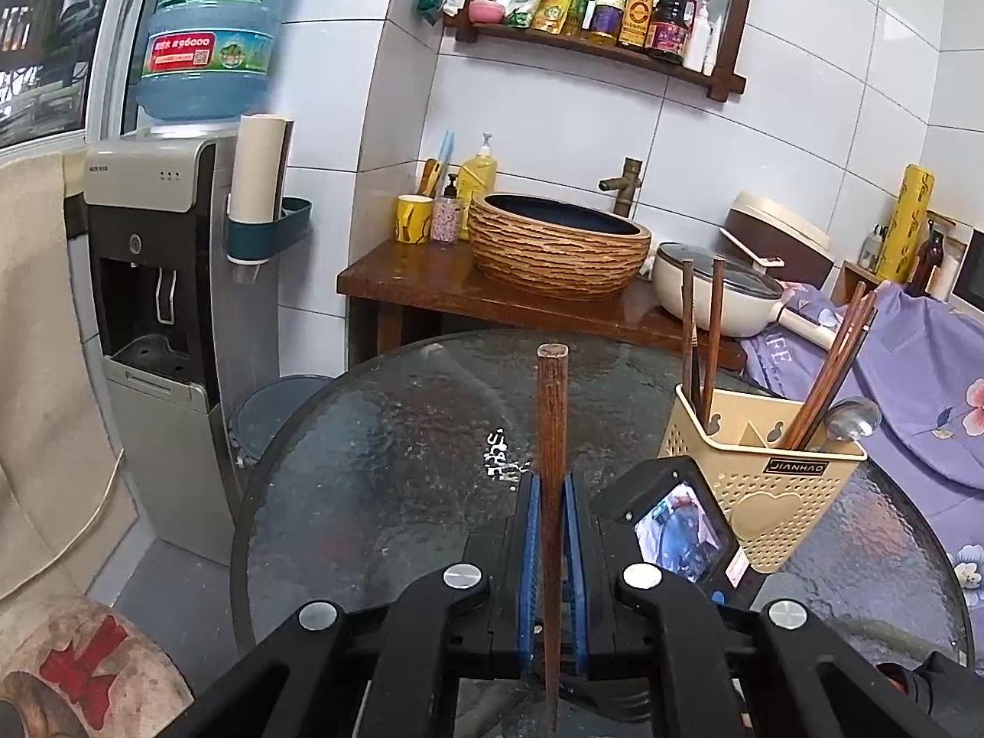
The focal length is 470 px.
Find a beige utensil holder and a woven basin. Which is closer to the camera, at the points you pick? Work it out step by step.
Beige utensil holder: pixel (774, 493), depth ≈ 27.6 cm
Woven basin: pixel (540, 245), depth ≈ 80.2 cm
Compare the depths: 27.6 < 80.2
Answer: beige utensil holder
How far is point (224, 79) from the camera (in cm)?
50.3
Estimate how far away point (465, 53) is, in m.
0.990
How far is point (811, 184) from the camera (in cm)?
113.3
